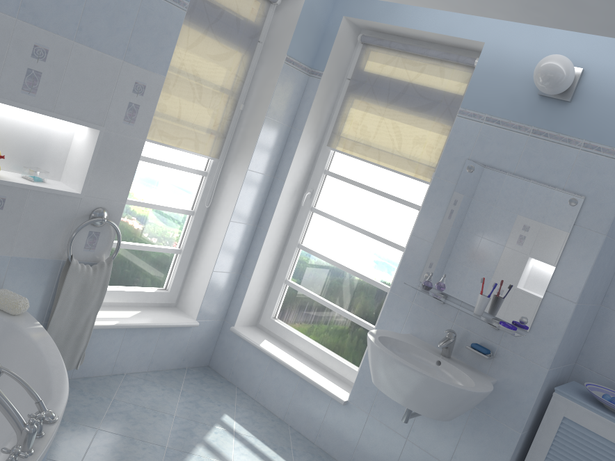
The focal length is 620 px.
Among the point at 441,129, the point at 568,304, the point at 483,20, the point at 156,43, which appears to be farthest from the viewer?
the point at 441,129

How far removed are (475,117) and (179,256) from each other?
195cm

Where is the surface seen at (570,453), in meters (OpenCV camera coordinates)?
(1.22, 1.03, 2.81)

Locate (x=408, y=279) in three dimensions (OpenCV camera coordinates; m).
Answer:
(0.54, 0.27, 3.30)

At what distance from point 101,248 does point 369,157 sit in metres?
1.63

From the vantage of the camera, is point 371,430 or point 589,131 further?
point 371,430

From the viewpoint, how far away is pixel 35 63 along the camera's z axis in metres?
2.62

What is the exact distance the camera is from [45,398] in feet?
7.44

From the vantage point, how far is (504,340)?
2952mm

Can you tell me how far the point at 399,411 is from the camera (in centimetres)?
324

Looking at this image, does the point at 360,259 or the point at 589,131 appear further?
the point at 360,259

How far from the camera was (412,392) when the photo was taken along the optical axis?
269 cm

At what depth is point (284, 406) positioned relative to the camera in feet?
12.1

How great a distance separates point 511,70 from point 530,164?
0.50m

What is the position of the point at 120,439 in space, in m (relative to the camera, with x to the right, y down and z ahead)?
(-0.88, 0.99, 2.91)

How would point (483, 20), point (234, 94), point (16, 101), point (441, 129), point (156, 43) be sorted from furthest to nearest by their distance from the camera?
point (234, 94) → point (441, 129) → point (483, 20) → point (156, 43) → point (16, 101)

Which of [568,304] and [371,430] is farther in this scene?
[371,430]

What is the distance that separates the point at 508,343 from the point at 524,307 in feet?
0.63

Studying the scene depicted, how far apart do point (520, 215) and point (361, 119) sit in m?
1.25

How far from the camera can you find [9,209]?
9.02 feet

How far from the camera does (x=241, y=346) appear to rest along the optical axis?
3959 millimetres

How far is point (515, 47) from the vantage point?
10.1ft

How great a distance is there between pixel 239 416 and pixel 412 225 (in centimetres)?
149
